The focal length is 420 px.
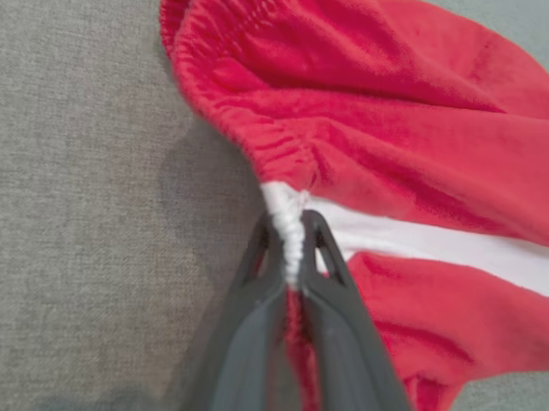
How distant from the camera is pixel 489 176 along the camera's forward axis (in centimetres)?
16.4

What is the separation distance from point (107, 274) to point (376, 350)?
91 mm

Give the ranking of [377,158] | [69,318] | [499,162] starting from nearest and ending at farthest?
1. [69,318]
2. [377,158]
3. [499,162]

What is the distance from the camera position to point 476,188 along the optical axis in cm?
15.6

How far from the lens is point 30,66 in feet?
0.477

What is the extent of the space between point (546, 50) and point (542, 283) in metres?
0.269

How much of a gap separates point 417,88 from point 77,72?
122 mm

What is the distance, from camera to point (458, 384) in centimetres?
14.0

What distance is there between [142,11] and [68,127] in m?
0.065

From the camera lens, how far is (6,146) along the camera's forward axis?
0.132 metres

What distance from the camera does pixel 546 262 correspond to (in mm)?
186

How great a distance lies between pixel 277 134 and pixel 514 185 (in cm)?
11.1

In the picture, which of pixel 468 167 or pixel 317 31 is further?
pixel 468 167

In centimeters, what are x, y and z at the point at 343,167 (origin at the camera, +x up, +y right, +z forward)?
(1.3, 2.4, 14.0)

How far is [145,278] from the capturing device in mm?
133

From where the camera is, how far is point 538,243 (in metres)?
0.181

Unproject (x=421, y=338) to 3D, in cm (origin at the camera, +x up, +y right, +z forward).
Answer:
(-4.5, 4.9, 13.7)

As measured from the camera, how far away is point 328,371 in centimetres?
6.7

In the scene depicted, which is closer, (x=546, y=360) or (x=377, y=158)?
(x=377, y=158)

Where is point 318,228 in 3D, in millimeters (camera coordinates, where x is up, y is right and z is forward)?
(-6, 11, 99)

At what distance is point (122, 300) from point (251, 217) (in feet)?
0.168

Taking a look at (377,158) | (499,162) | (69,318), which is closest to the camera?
(69,318)

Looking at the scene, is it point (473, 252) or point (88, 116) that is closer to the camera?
point (88, 116)
